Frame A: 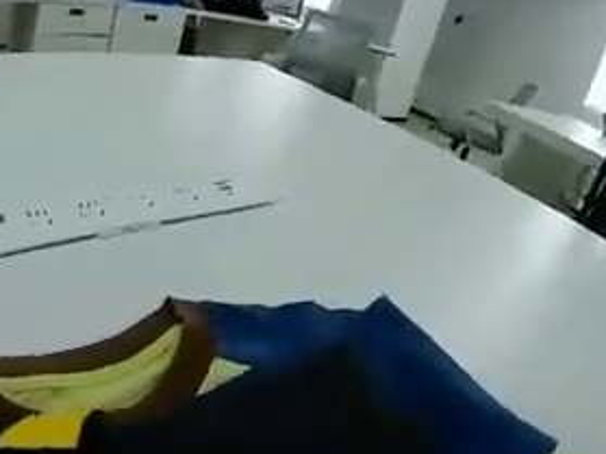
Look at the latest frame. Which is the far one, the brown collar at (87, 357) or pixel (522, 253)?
pixel (522, 253)
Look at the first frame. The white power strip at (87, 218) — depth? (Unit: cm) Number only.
31.3
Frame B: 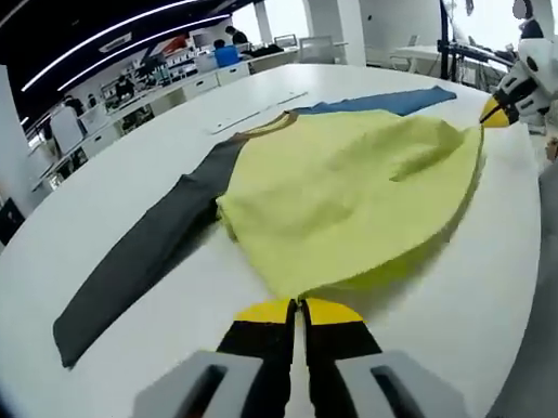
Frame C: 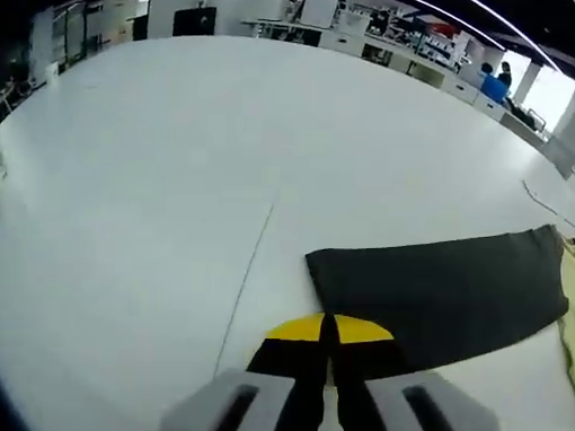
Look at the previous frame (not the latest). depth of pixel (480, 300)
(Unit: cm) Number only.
11.2
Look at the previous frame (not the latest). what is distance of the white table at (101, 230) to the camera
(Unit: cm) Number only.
29.6
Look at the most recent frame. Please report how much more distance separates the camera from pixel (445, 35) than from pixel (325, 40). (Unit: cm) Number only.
224.6
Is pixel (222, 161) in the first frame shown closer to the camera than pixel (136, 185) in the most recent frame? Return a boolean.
False
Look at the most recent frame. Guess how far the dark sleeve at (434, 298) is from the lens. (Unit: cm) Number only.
13.4
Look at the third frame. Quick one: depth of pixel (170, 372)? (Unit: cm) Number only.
9.3
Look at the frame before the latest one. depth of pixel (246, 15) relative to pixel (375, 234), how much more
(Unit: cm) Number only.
464.1
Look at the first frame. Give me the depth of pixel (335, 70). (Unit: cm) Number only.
269.9
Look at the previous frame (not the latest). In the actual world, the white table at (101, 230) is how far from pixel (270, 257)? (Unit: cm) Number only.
31.0
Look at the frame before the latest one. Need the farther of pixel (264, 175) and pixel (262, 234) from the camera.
pixel (264, 175)
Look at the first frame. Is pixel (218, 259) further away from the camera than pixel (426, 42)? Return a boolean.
False
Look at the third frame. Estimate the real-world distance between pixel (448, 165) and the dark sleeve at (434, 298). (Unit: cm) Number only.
21.8
